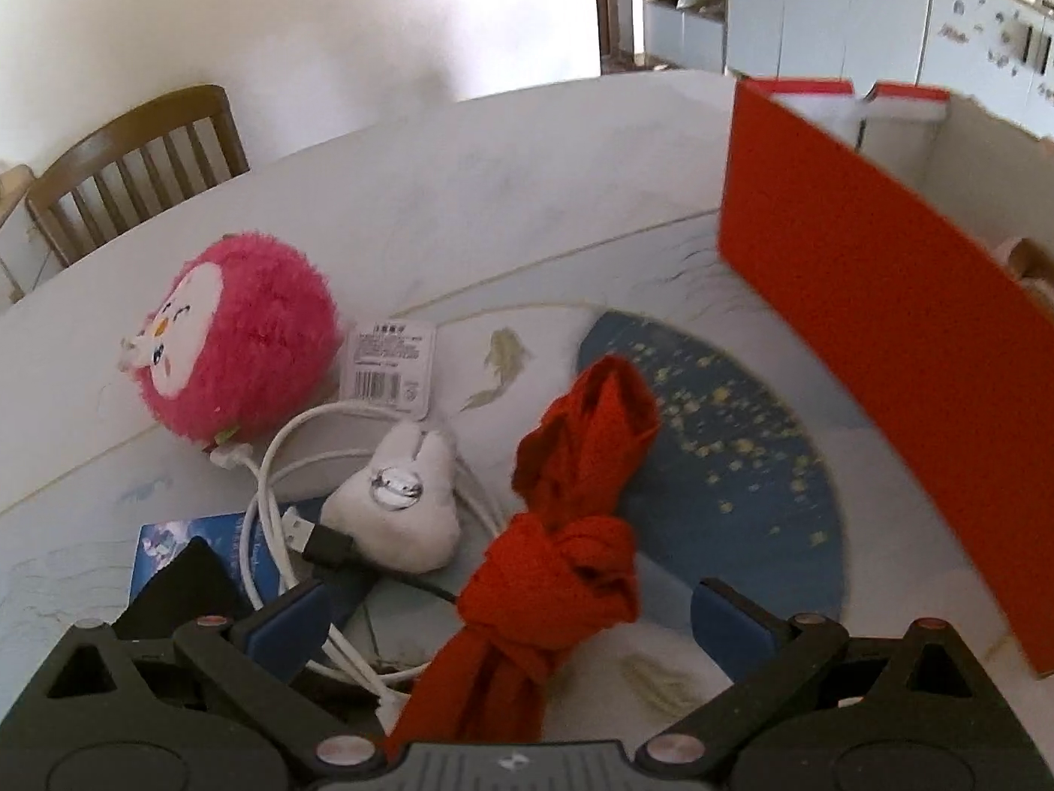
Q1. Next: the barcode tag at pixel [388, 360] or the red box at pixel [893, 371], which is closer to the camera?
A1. The red box

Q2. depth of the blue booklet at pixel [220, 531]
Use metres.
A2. Around 0.193 m

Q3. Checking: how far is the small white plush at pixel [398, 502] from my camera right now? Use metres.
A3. Around 0.193 m

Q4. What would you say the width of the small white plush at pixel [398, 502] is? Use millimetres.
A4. Around 49 mm

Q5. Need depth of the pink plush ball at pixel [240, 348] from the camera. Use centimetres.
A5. Around 20.1 cm

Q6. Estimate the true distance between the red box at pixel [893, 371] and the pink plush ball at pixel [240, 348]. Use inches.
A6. Around 10.4 in

